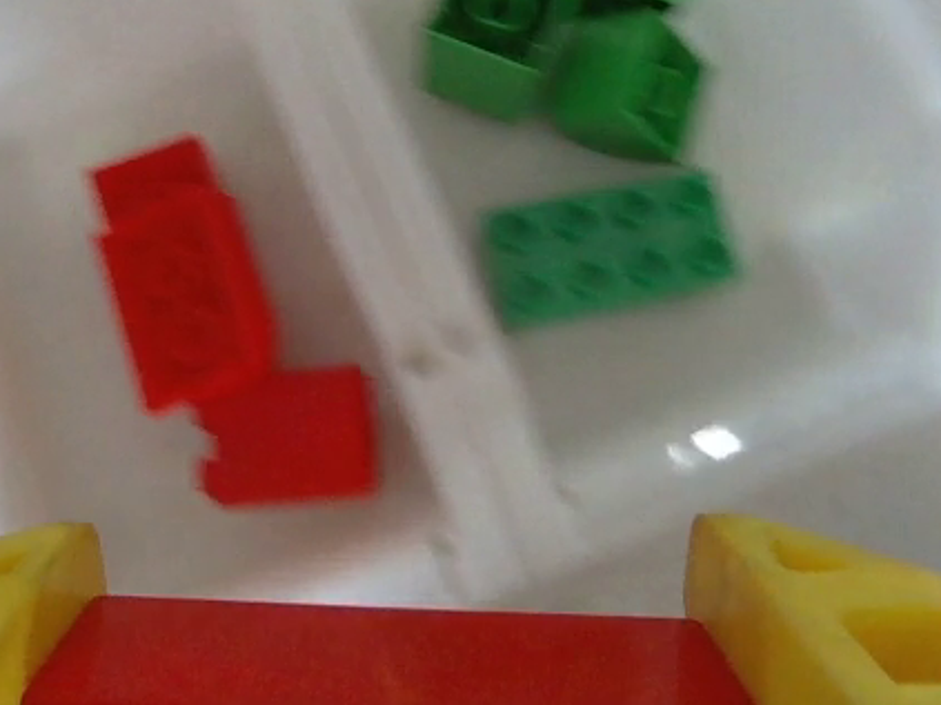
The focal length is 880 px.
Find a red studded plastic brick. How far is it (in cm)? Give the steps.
Pixel: (156, 683)
Edge pixels: (32, 684), (737, 684)
Apparent size = 737 - 32 = 705 px
Real size ~ 6.0 cm
Depth = focal length * real size / apparent size = 880 * 6.0 / 705 = 7.5 cm
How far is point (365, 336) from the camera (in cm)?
24.8
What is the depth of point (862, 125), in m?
0.199
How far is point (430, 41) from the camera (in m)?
0.225
